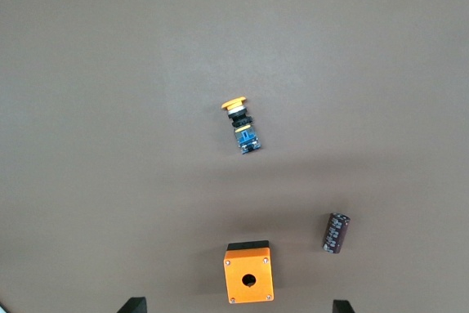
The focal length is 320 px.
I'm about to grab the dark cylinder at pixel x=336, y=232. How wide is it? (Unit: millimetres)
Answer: 33 mm
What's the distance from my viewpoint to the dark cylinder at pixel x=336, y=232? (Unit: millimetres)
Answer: 513 mm
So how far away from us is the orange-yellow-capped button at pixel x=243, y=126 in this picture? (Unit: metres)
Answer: 0.461 m
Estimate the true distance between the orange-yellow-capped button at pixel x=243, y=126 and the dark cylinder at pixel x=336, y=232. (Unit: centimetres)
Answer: 22.5 cm
